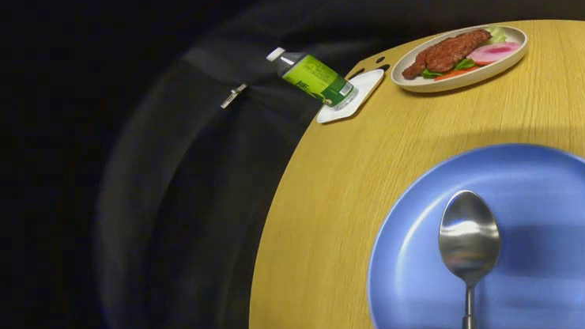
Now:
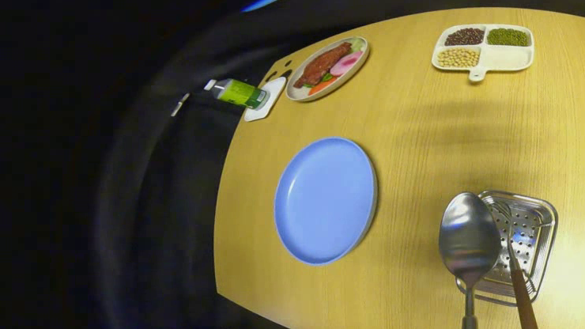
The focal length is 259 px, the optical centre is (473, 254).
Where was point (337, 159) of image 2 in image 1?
[538, 188]
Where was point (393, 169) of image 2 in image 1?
out of view
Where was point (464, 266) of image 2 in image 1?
moved
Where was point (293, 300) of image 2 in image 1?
out of view
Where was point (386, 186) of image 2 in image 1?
out of view
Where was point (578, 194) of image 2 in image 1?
out of view
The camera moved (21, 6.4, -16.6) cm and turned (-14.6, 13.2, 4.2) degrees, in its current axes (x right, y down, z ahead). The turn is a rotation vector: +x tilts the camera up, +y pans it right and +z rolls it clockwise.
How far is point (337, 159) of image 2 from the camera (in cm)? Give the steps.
Same point in image 1: (538, 188)
Lens distortion: too large to triangulate
Depth ~ 33.3 cm
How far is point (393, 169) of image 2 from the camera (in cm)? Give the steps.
Same point in image 1: out of view, so can't triangulate
Depth ~ 33.0 cm
